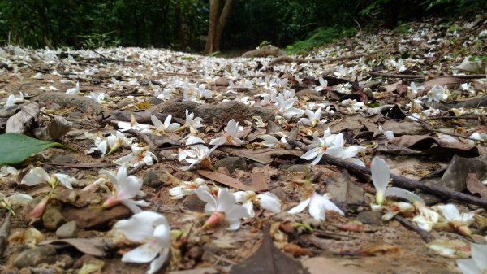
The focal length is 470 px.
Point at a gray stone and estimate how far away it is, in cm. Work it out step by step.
Pixel: (35, 257)
Edges: (14, 262), (55, 251)
Size in pixels = sqrt((55 - 14)**2 + (262 - 251)**2) = 42 px
Physical size ~ 3.1 cm
Distance from the camera = focal length * physical size / size in pixels = 470 * 3.1 / 42 = 34.7 cm
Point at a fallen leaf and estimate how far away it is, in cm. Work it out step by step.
Pixel: (80, 245)
Edges: (40, 241), (102, 248)
Size in pixels = sqrt((102 - 40)**2 + (248 - 241)**2) = 62 px
Physical size ~ 4.6 cm
Distance from the camera = focal length * physical size / size in pixels = 470 * 4.6 / 62 = 34.9 cm
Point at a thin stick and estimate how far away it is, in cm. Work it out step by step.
Pixel: (414, 228)
Edges: (394, 216), (432, 240)
Size in pixels = sqrt((432 - 394)**2 + (240 - 216)**2) = 45 px
Physical size ~ 3.5 cm
Distance from the camera = focal length * physical size / size in pixels = 470 * 3.5 / 45 = 36.6 cm
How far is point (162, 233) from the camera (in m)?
0.324
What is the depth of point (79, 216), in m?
0.377
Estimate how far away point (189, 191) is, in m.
0.425
